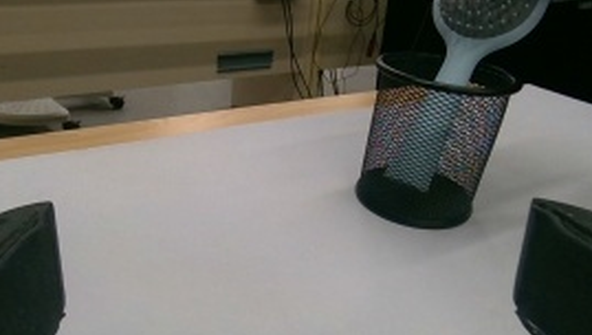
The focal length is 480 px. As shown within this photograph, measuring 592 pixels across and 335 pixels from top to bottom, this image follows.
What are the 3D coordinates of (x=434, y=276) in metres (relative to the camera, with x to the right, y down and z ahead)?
(0.079, 0.064, 0.286)

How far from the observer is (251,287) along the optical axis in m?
0.256

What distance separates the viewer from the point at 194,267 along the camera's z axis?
0.265m

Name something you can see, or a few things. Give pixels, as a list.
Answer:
- mesh cup (432,142)

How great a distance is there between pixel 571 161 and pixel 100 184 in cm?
41.2

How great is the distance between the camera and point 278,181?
0.369 meters

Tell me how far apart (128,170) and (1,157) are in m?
0.138

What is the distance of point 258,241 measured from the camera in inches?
11.64

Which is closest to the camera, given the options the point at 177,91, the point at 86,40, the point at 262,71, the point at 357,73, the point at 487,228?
the point at 487,228

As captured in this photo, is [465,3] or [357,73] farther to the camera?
[357,73]

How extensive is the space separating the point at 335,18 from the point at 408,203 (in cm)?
149.9

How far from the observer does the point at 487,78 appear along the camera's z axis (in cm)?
34.1

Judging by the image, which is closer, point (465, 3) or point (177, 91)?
point (465, 3)

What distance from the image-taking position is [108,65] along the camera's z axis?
136.4 cm

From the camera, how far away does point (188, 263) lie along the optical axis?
0.268 metres

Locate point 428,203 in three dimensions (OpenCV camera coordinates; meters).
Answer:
(0.086, 0.024, 0.327)

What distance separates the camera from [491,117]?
1.012 ft

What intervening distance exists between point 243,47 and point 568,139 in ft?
3.981
